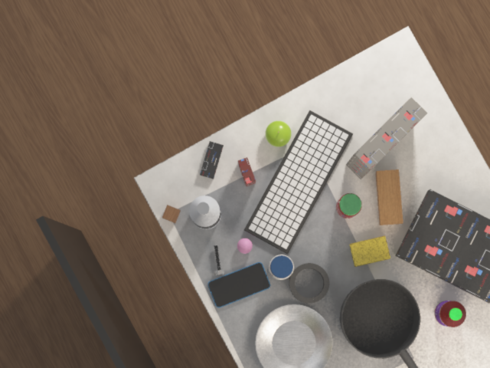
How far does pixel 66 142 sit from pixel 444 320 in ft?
4.730

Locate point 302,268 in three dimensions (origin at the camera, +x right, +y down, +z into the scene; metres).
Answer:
(0.147, 0.217, 3.807)

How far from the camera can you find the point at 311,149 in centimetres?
386.1

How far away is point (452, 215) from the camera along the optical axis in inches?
150.07

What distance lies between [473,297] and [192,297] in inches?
40.71

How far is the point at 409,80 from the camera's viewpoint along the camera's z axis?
389.2 centimetres

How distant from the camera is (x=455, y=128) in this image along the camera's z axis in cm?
388.2

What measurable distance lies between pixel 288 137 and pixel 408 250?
1.390 feet

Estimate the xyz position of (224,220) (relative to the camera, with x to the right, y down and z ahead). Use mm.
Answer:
(-53, 95, 3864)

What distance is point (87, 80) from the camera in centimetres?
460.4

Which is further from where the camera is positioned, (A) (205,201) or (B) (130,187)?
(B) (130,187)

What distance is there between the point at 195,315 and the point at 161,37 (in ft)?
2.844

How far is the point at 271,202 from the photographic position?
385.1 cm

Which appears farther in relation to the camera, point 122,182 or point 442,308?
point 122,182

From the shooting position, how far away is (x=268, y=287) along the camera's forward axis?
3843mm

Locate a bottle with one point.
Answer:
[450,313]

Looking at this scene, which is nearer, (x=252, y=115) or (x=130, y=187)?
(x=252, y=115)

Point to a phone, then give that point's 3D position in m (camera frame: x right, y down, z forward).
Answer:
(239, 284), at (-0.015, 0.261, 3.844)

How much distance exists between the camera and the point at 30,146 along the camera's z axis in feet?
15.055
